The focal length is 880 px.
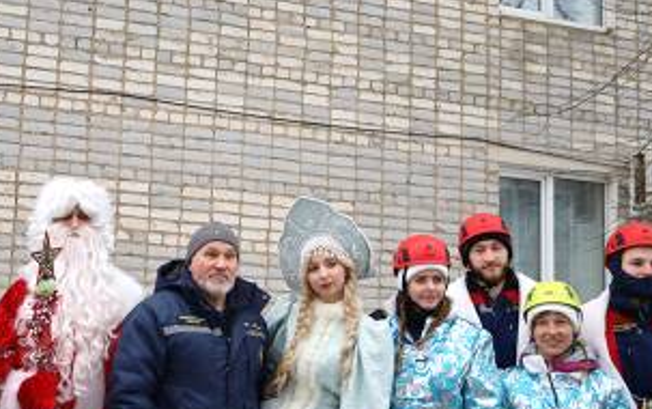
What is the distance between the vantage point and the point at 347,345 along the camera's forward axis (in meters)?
3.24

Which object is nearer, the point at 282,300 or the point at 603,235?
the point at 282,300

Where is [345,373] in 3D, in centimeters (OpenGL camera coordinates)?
(7, -61, -321)

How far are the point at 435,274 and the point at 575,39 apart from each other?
5268 millimetres

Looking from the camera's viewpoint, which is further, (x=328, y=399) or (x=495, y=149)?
(x=495, y=149)

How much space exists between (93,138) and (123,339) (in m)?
3.35

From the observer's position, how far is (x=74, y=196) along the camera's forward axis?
3446 mm

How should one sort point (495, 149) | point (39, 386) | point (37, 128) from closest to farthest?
point (39, 386) → point (37, 128) → point (495, 149)

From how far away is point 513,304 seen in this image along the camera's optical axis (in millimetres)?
3764

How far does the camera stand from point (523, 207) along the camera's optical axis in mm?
7999

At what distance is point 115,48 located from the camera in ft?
20.6

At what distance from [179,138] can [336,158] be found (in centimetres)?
125

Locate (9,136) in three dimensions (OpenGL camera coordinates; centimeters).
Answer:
(-216, 47, -589)

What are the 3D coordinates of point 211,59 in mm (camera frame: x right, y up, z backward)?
(-853, 1078, -6591)

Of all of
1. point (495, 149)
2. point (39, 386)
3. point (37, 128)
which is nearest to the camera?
point (39, 386)

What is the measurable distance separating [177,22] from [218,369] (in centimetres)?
399

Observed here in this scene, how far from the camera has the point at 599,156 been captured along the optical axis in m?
8.08

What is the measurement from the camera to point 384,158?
7.07 m

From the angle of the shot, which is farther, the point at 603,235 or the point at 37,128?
the point at 603,235

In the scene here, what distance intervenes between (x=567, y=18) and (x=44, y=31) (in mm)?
4721

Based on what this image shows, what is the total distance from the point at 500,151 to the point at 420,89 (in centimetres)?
89

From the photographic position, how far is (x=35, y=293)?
124 inches

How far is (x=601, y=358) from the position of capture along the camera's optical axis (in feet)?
11.5
